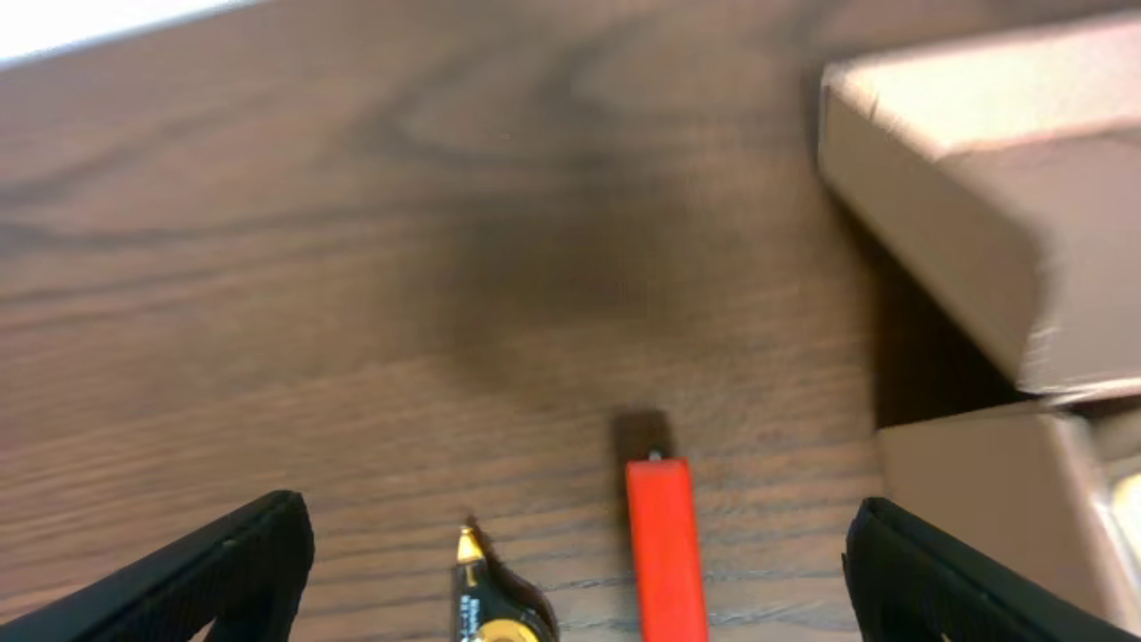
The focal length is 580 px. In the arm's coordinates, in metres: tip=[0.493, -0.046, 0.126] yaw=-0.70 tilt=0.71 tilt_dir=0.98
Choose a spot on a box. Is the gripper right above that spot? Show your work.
Box: at (981, 131)
Spot straight below the gripper: (604, 494)
Offset right in the image ≈ 0.149 m
Offset up in the image ≈ 0.140 m
Image right, in the arm's axes = (cos(yaw), sin(yaw)) = (cos(-0.70), sin(-0.70)) = (0.765, -0.644)
Image up, in the arm's axes = (-sin(yaw), cos(yaw)) = (0.644, 0.765)
Move = offset right × image right + offset up × image up = 0.149 × (0.765, -0.644) + 0.140 × (0.644, 0.765) = (0.204, 0.011) m
Goal = tip + move = (0.493, -0.046) + (0.204, 0.011) = (0.697, -0.035) m
Length of the move = √(0.204² + 0.011²) = 0.204 m
Lined up (within 0.02 m)? 0.204 ≥ 0.02, so no
